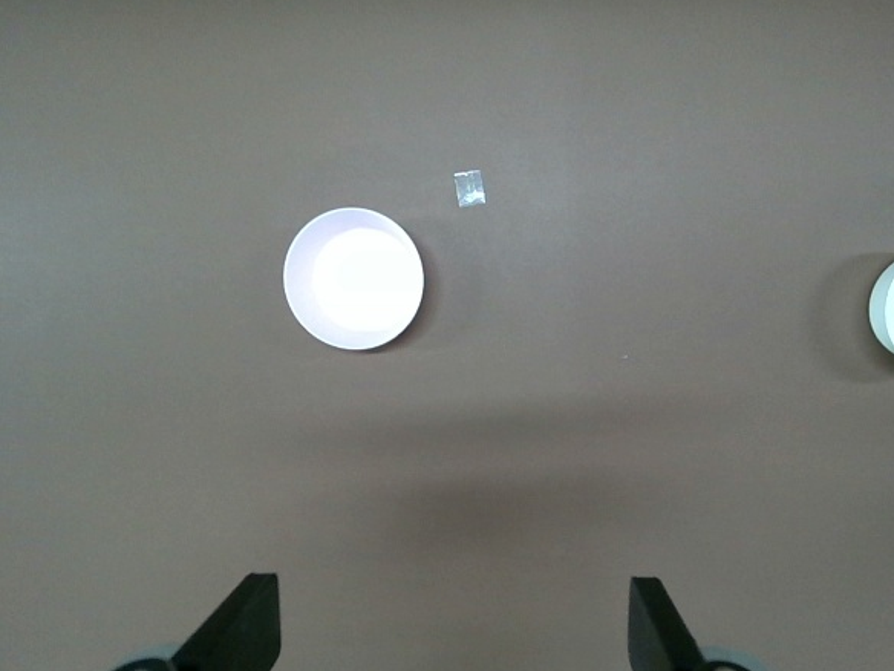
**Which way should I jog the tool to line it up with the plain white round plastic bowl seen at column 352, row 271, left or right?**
left

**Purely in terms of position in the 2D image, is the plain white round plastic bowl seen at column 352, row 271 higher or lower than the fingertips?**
higher

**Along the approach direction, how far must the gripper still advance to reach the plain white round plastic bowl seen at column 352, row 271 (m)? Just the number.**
0.384

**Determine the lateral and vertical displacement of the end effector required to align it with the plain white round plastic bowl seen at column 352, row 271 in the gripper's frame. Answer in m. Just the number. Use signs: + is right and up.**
[-0.119, 0.112]

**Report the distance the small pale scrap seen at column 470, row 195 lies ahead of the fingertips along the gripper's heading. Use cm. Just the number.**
38.7

